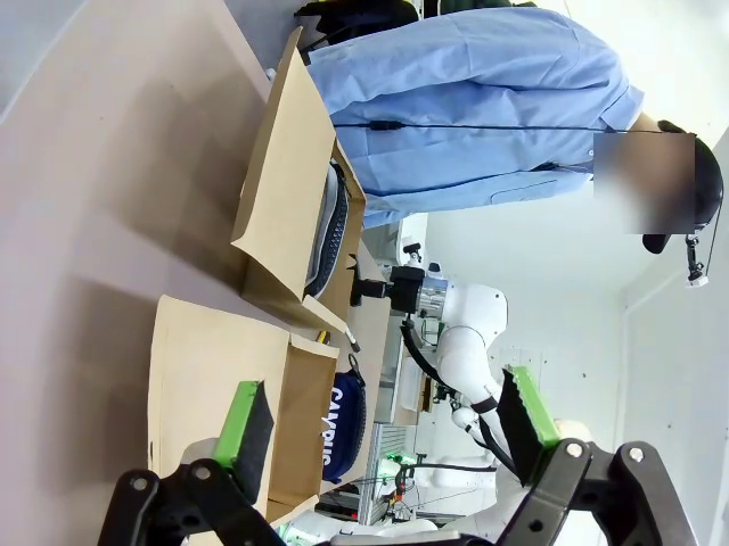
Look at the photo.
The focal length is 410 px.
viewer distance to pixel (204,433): 31.0 centimeters
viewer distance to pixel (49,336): 24.5 centimeters
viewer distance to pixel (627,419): 257.7 centimeters
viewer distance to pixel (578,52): 57.1 centimeters
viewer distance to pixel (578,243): 294.4 centimeters
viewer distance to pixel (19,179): 20.9 centimeters
